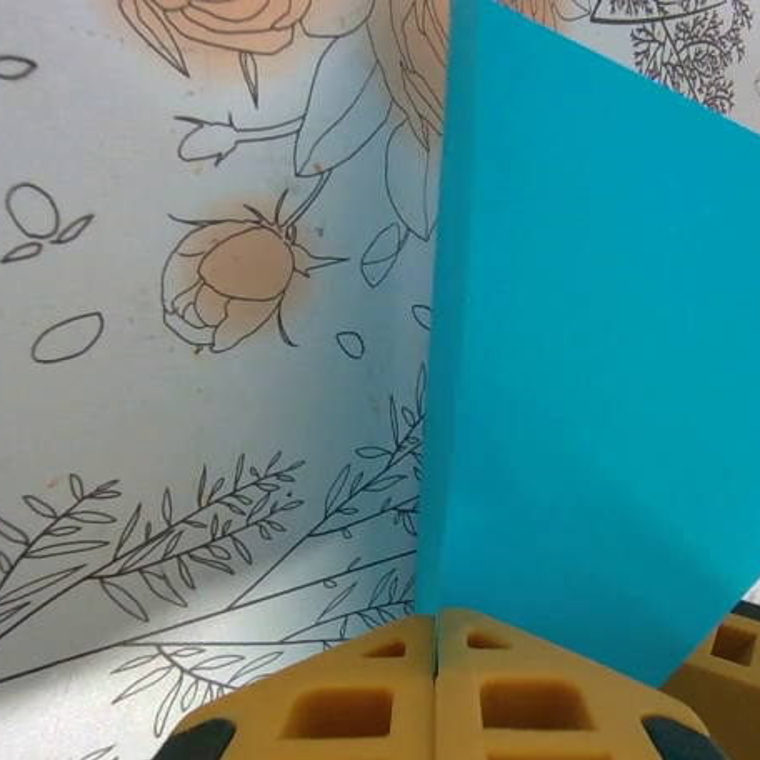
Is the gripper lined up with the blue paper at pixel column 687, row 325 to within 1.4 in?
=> No
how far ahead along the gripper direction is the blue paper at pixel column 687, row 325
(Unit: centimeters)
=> About 2.2 cm, forward only.
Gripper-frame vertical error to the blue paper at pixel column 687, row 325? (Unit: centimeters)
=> It's 4.0 cm up in the gripper's frame.
